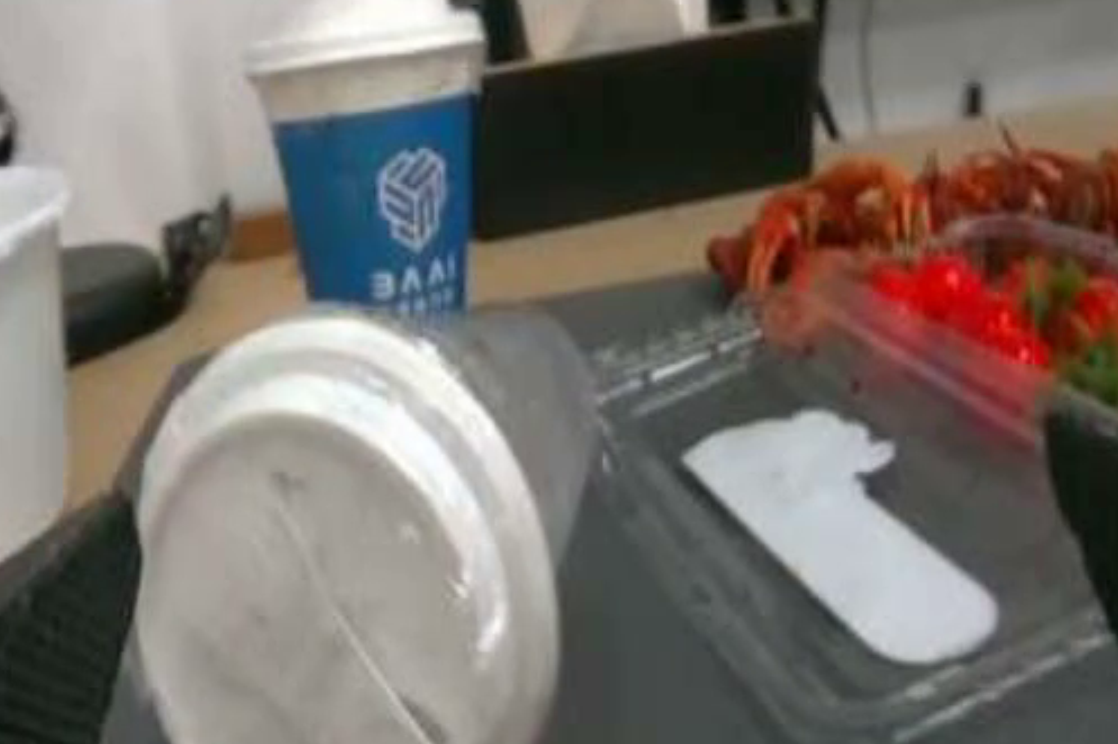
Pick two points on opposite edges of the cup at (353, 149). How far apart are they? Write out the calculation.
Physical span ≈ 7.0 cm
Opposite edges: (277, 149), (469, 149)
Span in pixels = 469 − 277 = 192 px
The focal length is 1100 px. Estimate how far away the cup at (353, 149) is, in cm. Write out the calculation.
Depth = focal length × physical span / span in pixels = 1100 × 7.0 / 192 = 40.1 cm
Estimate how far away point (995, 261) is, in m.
0.443
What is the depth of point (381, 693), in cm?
20.6
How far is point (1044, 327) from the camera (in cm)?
36.6
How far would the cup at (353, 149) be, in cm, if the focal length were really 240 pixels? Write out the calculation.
Depth = focal length × physical span / span in pixels = 240 × 7.0 / 192 = 8.8 cm
